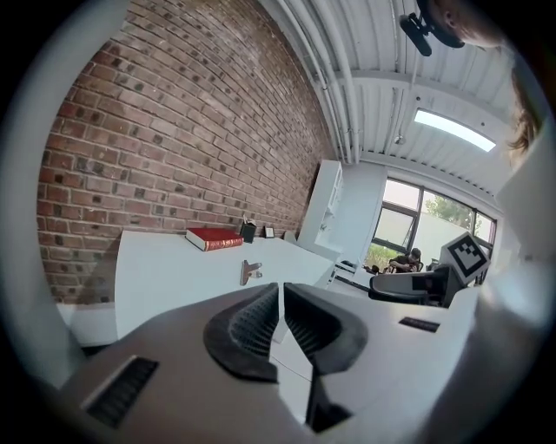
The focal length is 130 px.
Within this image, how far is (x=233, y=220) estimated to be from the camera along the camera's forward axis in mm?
842

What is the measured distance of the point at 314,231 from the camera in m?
1.647

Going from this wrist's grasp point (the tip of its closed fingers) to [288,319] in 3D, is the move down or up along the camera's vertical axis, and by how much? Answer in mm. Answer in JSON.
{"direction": "down", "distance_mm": 31}

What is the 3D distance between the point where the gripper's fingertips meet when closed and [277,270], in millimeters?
491

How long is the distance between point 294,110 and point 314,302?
140.2 centimetres

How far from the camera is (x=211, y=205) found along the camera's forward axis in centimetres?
68.1

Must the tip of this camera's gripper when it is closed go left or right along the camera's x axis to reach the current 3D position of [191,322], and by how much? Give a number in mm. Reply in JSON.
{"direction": "left", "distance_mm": 52}

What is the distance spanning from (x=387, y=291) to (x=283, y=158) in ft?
3.770

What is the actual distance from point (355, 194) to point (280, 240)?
85.06 inches

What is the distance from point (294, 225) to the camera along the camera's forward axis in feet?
5.470

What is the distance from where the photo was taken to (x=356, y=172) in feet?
8.157

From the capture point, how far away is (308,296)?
82 millimetres

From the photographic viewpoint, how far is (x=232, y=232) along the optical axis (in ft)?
2.489

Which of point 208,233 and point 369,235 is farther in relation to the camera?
point 369,235

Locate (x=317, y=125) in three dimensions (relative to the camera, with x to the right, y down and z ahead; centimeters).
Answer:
(49.8, -121.7, 140.7)

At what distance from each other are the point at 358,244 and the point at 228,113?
9.321 ft

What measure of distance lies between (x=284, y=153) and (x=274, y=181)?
0.272 meters

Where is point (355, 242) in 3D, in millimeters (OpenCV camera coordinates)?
(1575, 435, 2419)

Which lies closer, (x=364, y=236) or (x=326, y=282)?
(x=326, y=282)

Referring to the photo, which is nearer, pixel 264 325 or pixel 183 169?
pixel 264 325

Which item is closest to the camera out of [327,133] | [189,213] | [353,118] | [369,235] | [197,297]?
[197,297]

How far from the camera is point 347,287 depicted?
227.2 cm

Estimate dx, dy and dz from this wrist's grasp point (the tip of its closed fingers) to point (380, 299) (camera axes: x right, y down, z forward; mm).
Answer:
(127, 51, 22)

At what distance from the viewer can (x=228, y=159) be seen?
675 mm

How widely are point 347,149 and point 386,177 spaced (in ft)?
3.689

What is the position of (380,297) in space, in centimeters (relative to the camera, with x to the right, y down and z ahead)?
(13.4, 10.0, 13.2)

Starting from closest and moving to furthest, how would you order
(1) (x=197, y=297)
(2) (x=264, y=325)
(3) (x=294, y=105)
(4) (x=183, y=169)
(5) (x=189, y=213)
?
(2) (x=264, y=325) → (1) (x=197, y=297) → (4) (x=183, y=169) → (5) (x=189, y=213) → (3) (x=294, y=105)
